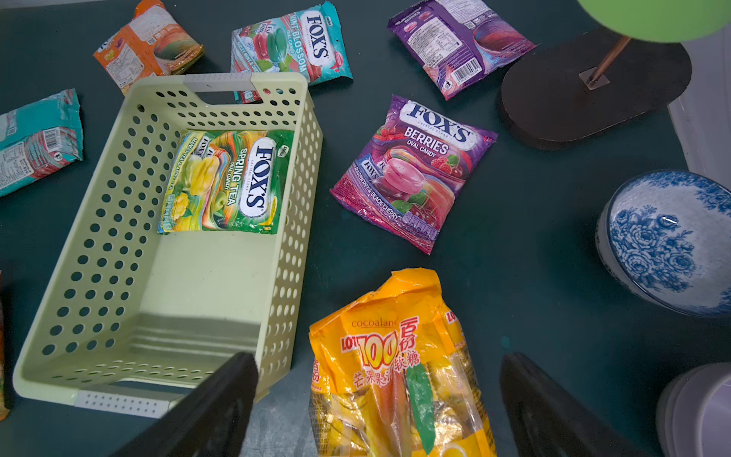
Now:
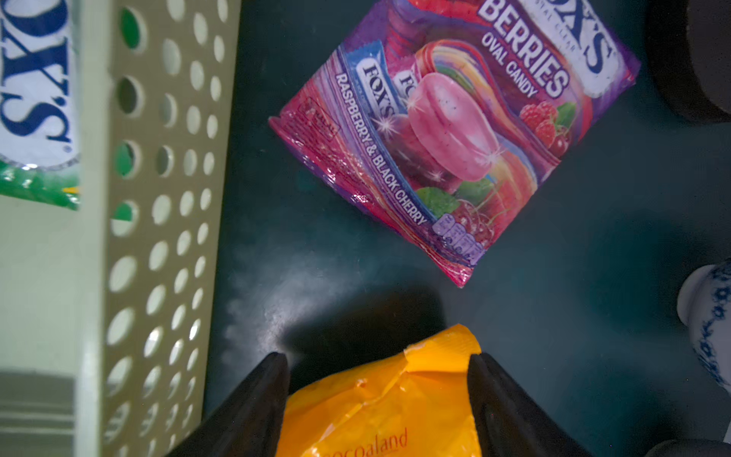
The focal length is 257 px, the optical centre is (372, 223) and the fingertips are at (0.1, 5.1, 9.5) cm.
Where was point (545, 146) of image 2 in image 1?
[447, 173]
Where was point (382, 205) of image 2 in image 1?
[377, 213]
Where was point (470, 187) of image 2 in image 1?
[415, 196]
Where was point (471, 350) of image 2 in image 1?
[430, 274]
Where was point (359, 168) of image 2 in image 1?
[366, 200]
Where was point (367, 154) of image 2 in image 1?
[368, 192]
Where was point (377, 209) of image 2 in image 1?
[375, 216]
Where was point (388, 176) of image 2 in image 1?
[378, 199]
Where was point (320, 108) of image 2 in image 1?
[348, 180]
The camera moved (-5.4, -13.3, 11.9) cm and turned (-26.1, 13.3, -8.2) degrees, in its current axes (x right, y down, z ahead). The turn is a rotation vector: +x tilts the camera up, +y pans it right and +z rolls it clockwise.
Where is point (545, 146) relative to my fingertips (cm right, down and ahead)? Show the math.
In image 1: (447, 173)
Lens distortion: small
With the camera's turn undone = (447, 173) rotated by (26.1, -13.3, 8.2) degrees = (410, 45)
Parallax in x = 410 - 545 = -135 px
Pixels from centre = 410 - 372 = 38 px
Depth = (focal length * move right - pixels from centre * move ahead) / parallax = (257 * (-5.4) - 38 * 11.9) / (-135) = (-1387.8 - 452.2) / (-135) = -1840 / (-135) = 13.6 cm
Right of the camera: about 9.1 cm
Down from the camera: about -3.8 cm
From the fingertips = (right, down, depth) - fingertips = (9.1, -3.8, 13.6) - (0.1, 5.1, 9.5) = (9.0, -8.9, 4.1) cm
If I closed now, would that point be between the fingertips? no
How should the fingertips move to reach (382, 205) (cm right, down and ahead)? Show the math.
In image 1: (377, 213)
Lens distortion: small
With the camera's turn undone = (377, 213) rotated by (26.1, -13.3, 8.2) degrees = (323, 79)
Parallax in y = 79 - 205 = -126 px
Pixels from centre = 79 - 223 = -144 px
Depth = (focal length * move down - pixels from centre * move ahead) / parallax = (257 * (-13.3) - (-144) * 11.9) / (-126) = (-3418.1 - (-1713.6)) / (-126) = -1704.5 / (-126) = 13.5 cm
Right of the camera = (x - centre x) * depth / focal length = (382 - 372) * 13.5 / 257 = 0.5 cm
Down from the camera = (y - centre y) * depth / focal length = (205 - 223) * 13.5 / 257 = -0.9 cm
From the fingertips = (right, down, depth) - fingertips = (0.5, -0.9, 13.5) - (0.1, 5.1, 9.5) = (0.4, -6.0, 4.0) cm
If I closed now, would that point be between the fingertips? no
